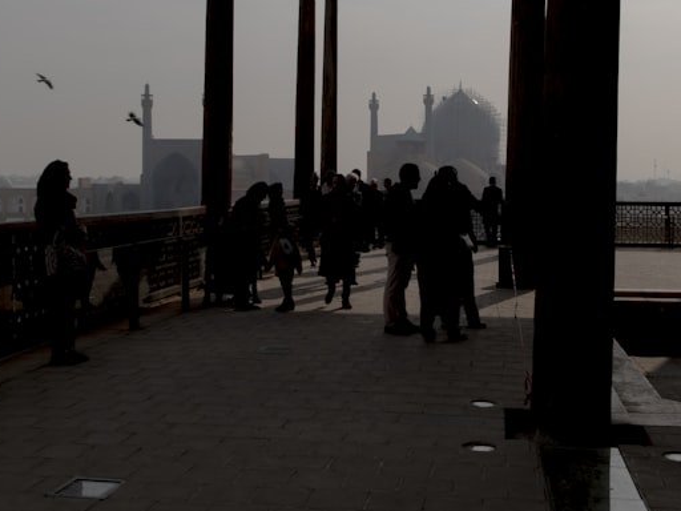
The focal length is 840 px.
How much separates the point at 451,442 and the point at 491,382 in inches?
58.5

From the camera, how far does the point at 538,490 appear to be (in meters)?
3.82

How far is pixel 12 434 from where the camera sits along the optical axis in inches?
188

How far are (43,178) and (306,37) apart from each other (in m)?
11.0

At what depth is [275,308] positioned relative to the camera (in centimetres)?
955

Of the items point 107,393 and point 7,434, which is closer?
point 7,434

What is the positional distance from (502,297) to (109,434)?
6.54 metres

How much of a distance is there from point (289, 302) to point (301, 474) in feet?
17.7

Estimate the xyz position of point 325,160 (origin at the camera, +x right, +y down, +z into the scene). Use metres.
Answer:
(-0.33, -2.13, 18.74)

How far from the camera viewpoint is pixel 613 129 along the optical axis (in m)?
4.51

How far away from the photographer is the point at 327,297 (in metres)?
10.0

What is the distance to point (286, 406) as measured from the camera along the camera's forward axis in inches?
209

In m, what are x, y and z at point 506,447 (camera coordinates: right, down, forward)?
(0.87, 1.00, 4.46)

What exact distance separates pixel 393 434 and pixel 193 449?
1067 mm

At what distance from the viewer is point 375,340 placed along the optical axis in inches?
300

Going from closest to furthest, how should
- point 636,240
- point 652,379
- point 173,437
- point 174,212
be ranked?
point 173,437
point 652,379
point 174,212
point 636,240

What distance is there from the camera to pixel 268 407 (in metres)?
5.30

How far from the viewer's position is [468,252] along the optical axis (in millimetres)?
7639

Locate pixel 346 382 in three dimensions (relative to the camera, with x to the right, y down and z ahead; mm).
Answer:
(49, 877, 5963)

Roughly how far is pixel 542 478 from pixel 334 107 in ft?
50.3

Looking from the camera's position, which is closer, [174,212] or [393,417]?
[393,417]

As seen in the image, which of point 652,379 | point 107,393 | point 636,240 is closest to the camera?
point 107,393

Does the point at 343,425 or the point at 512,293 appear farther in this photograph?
the point at 512,293
